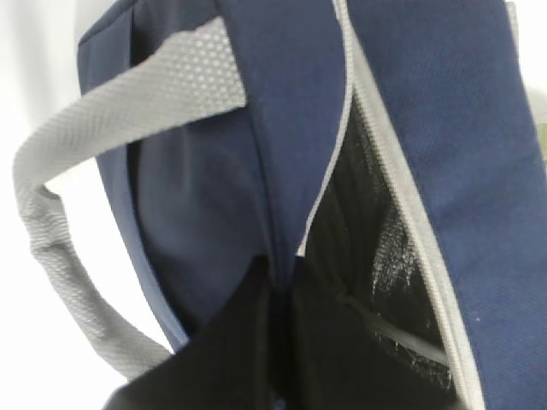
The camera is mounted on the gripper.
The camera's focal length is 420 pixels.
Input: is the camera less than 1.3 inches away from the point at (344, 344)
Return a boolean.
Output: False
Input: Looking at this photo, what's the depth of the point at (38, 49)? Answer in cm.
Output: 26.1
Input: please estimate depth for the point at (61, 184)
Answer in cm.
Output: 26.8
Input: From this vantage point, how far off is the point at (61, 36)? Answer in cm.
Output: 26.5
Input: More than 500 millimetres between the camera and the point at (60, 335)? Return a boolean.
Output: False
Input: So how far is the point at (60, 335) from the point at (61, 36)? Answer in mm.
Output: 188
